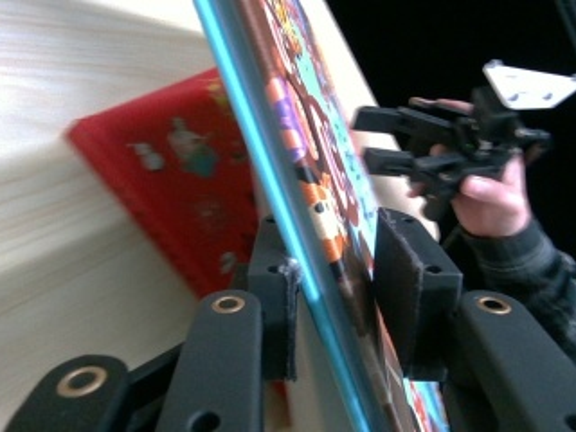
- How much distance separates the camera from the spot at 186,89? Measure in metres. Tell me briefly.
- The spot at 186,89 lies at roughly 0.212 metres from the camera.
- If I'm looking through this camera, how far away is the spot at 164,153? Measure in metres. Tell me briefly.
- The spot at 164,153 has a depth from the camera of 0.181 metres.
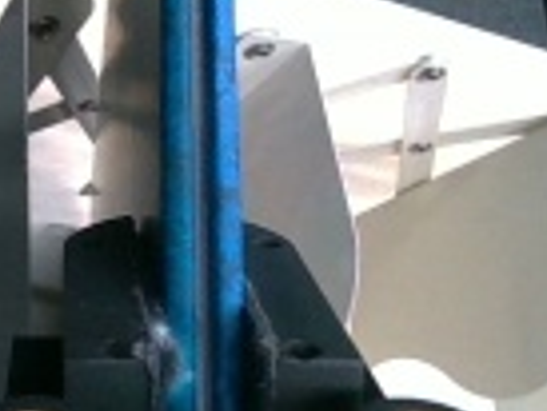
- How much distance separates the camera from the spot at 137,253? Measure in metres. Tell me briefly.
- The spot at 137,253 lies at roughly 0.104 metres from the camera.
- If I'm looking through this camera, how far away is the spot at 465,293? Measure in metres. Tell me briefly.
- The spot at 465,293 has a depth from the camera of 0.378 metres.
